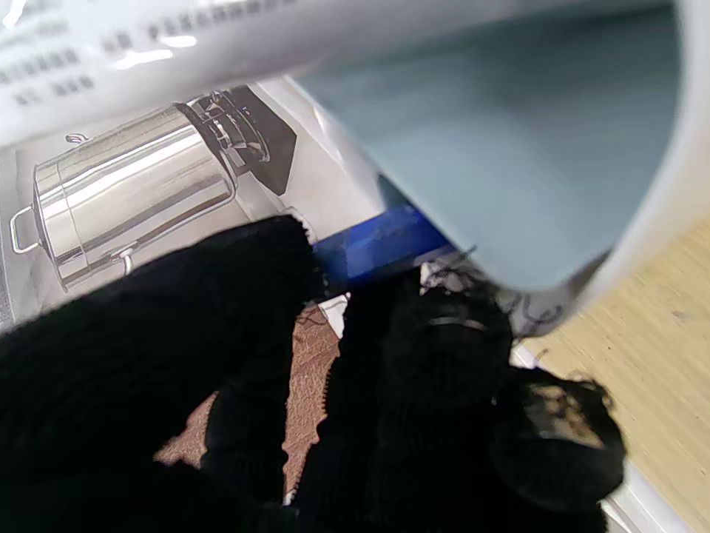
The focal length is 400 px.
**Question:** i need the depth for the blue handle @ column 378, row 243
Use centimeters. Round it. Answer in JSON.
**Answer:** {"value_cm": 10}

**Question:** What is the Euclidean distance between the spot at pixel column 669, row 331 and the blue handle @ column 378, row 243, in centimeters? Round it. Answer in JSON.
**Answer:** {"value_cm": 19}

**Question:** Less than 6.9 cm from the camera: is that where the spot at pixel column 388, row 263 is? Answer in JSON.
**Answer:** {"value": false}

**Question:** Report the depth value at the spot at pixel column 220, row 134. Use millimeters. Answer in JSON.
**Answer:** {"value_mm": 600}

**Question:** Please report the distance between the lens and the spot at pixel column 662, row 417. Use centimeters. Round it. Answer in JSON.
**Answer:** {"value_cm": 25}

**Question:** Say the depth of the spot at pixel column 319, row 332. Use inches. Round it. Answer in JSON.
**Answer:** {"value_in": 18}

